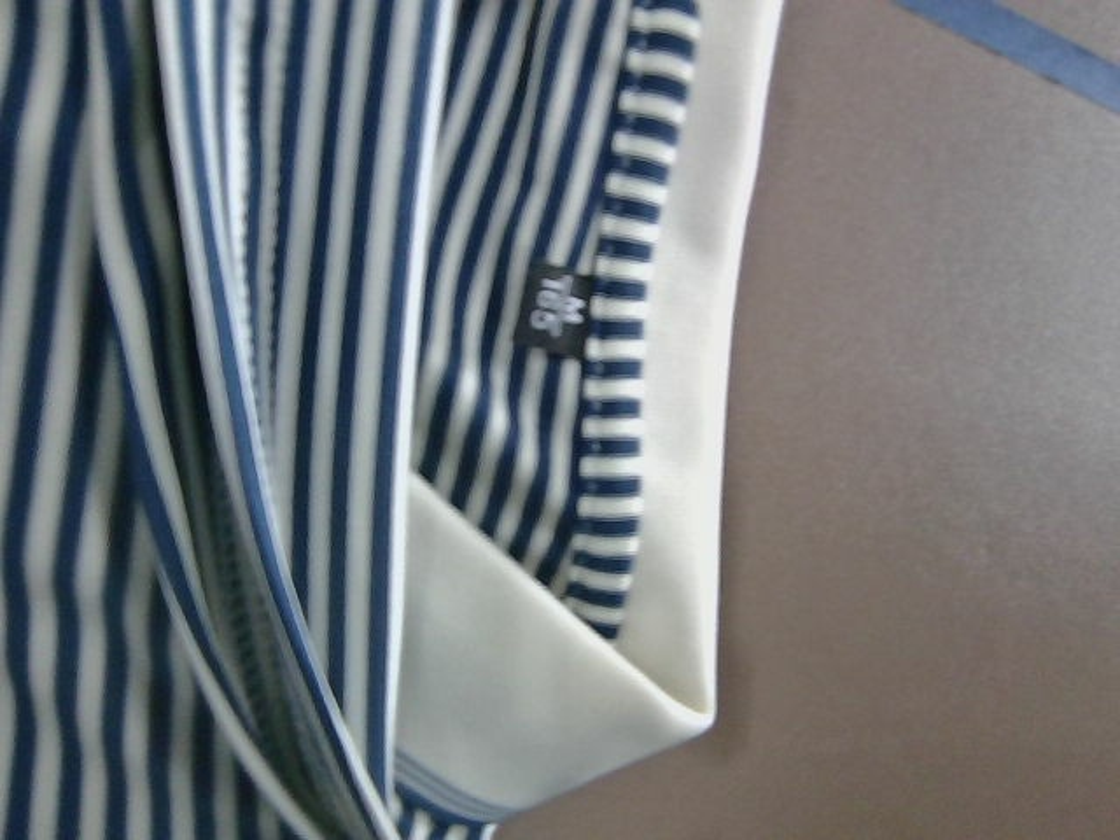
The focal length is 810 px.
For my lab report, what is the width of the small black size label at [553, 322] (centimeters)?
1.2
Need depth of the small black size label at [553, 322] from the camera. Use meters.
0.133
